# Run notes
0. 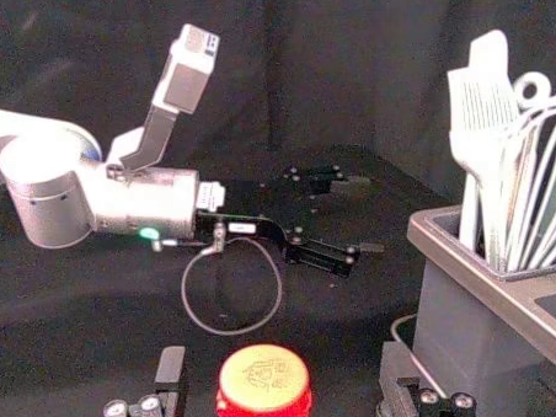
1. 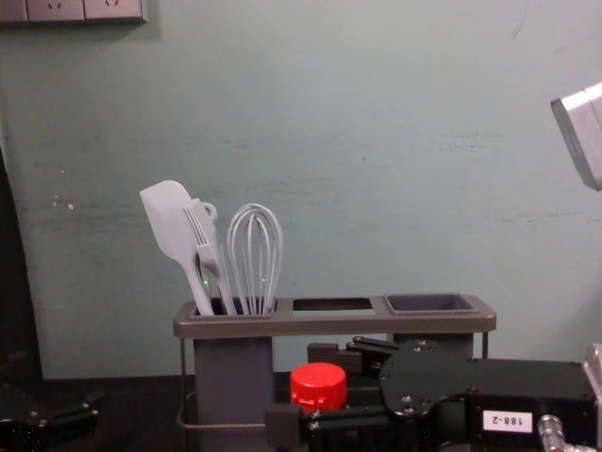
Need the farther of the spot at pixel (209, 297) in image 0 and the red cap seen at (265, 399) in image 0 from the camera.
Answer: The spot at pixel (209, 297) in image 0
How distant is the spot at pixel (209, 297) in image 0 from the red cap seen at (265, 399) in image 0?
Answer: 33.0 cm
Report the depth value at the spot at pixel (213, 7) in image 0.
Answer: 70.6 cm
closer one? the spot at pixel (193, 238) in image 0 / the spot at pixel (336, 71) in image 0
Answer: The spot at pixel (193, 238) in image 0
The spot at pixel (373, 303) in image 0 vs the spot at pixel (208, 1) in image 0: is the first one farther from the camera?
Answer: No
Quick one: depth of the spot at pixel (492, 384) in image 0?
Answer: 26.6 cm
